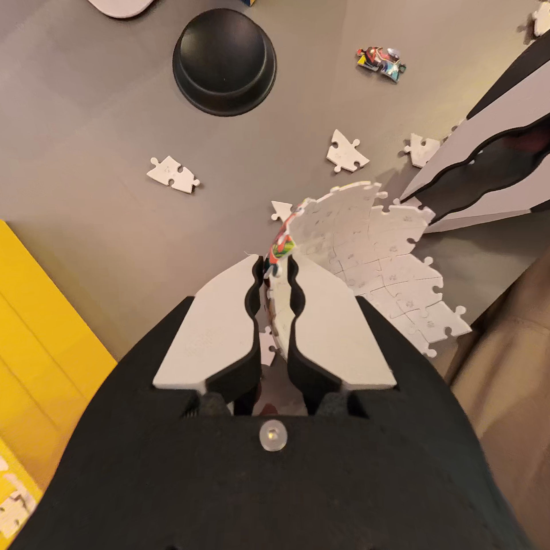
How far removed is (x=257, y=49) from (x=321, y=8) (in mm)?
78

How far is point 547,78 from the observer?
12.8cm

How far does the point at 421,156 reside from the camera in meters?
0.20

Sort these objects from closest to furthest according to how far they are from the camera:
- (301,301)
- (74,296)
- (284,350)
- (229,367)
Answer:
(229,367)
(301,301)
(284,350)
(74,296)

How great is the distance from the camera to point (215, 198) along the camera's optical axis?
203 mm

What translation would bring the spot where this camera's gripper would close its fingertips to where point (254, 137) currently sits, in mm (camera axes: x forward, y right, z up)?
(62, -18, 111)

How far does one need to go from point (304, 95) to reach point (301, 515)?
10.33 inches

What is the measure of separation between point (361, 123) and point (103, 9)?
24.5cm

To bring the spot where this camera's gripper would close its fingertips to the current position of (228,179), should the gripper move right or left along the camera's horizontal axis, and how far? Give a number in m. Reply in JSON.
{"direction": "left", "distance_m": 0.041}

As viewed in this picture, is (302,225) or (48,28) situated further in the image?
(48,28)

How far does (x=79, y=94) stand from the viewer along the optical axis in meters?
0.20

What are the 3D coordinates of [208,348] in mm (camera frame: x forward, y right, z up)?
(72, -21, -23)

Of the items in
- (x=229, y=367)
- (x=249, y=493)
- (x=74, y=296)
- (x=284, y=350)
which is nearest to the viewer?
(x=249, y=493)

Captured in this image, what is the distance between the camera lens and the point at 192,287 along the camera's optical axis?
0.660 ft

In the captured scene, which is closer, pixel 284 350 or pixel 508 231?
pixel 284 350

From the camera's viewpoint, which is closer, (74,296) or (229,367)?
(229,367)

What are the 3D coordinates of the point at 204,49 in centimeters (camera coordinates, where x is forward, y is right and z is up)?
(19.2, -5.9, 18.7)

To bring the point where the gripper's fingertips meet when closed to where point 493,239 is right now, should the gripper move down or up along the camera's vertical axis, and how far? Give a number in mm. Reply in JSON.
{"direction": "up", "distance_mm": 21}

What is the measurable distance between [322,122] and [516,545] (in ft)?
0.81

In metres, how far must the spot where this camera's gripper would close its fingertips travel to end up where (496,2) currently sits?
0.32

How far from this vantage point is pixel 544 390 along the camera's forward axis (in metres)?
0.21

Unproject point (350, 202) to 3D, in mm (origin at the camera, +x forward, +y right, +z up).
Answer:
(142, 47, 45)

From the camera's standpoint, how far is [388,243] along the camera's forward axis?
0.17 metres

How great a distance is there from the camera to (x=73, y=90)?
0.662 feet

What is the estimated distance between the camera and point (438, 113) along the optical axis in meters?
0.21

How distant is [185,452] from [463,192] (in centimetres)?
27.0

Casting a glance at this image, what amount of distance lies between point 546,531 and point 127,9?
1.870 feet
